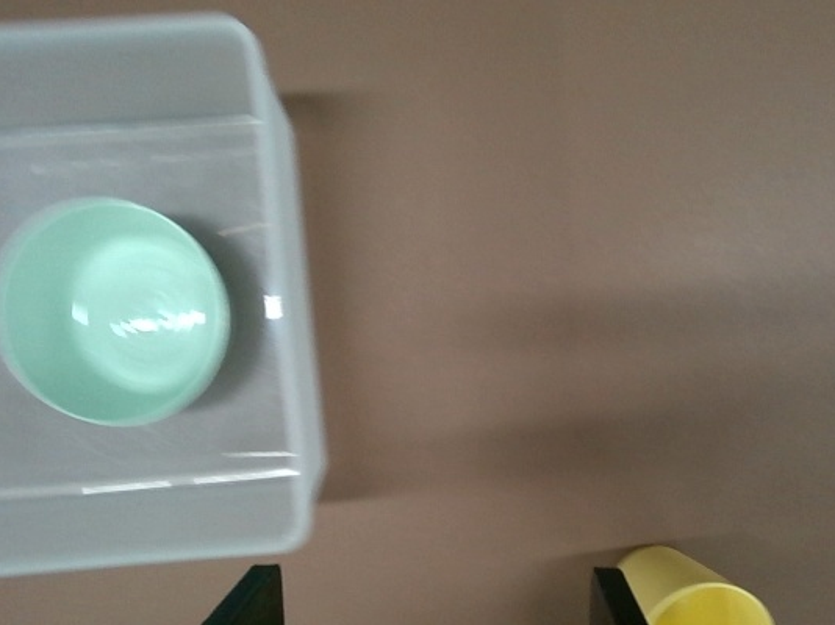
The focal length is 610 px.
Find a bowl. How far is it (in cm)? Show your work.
Position in the image: (110, 303)
Edge pixels: (109, 199), (109, 424)
Span in the image = 424 - 199 = 225 px
Physical span ≈ 12.3 cm
Depth = focal length * physical span / span in the image = 610 * 12.3 / 225 = 33.3 cm
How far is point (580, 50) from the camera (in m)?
0.360
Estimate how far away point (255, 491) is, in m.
0.368
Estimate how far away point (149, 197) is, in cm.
35.7
